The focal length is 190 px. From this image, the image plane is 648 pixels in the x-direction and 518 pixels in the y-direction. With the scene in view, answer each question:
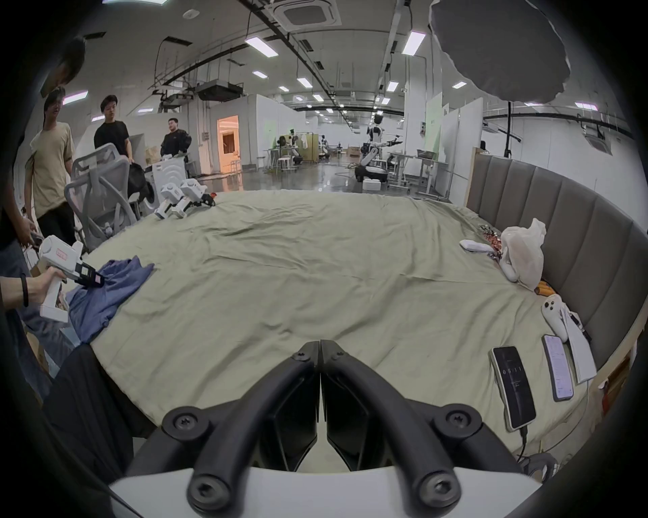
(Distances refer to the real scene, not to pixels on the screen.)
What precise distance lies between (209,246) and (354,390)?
21.05 inches

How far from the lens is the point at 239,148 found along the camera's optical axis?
593.3cm

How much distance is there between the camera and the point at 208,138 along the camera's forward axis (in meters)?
5.655

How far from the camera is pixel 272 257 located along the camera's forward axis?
0.433 meters

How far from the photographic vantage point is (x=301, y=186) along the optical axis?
3.588 m

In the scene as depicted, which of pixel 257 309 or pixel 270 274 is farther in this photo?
pixel 270 274

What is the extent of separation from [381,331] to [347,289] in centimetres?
10.4

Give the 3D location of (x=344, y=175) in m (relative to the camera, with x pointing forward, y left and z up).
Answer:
(4.638, -0.513, 2.175)

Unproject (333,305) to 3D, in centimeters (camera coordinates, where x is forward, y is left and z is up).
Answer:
(31.2, -1.6, -7.7)

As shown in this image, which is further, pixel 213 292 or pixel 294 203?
pixel 294 203

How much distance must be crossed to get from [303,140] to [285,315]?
7.165 meters

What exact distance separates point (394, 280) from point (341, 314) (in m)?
0.143

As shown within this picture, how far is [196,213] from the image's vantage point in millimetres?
741

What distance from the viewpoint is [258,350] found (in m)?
0.239

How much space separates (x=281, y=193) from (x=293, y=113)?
7.199 metres

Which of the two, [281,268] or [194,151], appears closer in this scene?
[281,268]

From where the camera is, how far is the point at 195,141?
5233 millimetres

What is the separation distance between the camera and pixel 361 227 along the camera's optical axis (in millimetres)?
582

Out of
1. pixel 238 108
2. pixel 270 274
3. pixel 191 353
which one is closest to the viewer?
pixel 191 353

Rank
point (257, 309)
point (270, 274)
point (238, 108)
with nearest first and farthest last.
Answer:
point (257, 309) → point (270, 274) → point (238, 108)

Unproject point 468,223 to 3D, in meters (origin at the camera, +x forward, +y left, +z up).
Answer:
(0.645, -0.600, 0.149)

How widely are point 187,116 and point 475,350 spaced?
29.420 feet

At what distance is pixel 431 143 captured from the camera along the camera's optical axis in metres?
2.930
